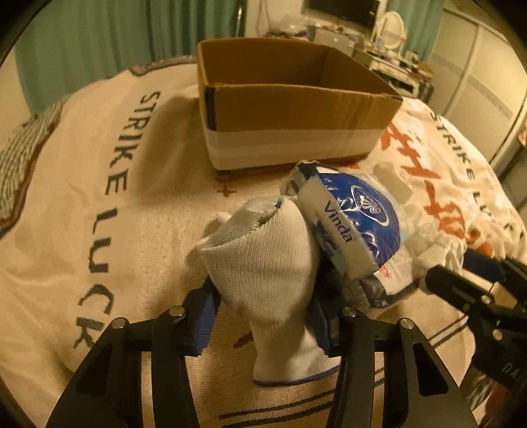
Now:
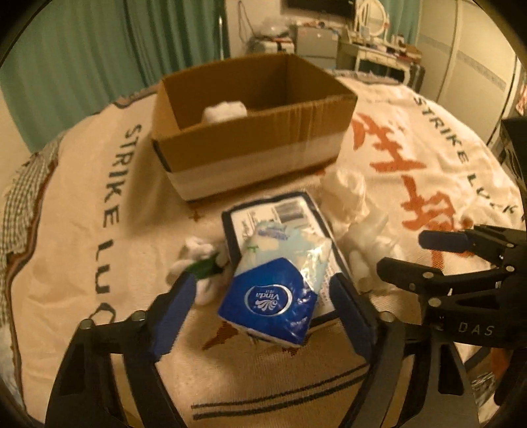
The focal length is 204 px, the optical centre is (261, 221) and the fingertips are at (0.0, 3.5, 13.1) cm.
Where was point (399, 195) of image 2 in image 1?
[422, 198]
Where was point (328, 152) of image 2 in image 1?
[367, 146]
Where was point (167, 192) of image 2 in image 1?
[190, 161]
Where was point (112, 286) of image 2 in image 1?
[111, 265]
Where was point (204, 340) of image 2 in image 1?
[235, 337]
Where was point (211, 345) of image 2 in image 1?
[245, 342]
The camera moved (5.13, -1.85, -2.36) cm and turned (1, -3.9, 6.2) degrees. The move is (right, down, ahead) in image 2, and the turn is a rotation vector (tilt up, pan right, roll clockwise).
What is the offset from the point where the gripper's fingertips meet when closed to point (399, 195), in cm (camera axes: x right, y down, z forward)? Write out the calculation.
Same point in image 1: (422, 198)
Lens distortion: too large to triangulate
Depth ≈ 22.7 cm
Right of the camera ≈ 18.6 cm
Down from the camera ≈ -3.5 cm
Offset = (right, down, depth) - fingertips = (18.6, -3.5, 22.7) - (0.0, 3.5, 13.1) = (18.6, -7.0, 9.6) cm
Between the fingers? no
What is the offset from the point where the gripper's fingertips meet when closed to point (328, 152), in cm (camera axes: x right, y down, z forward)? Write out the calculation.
Same point in image 1: (367, 146)
Lens distortion: too large to triangulate
Depth ≈ 23.4 cm
Right of the camera ≈ 8.4 cm
Down from the camera ≈ -8.6 cm
Offset = (right, down, depth) - fingertips = (8.4, -8.6, 23.4) - (0.0, 3.5, 13.1) = (8.4, -12.1, 10.3) cm
Between the fingers? no
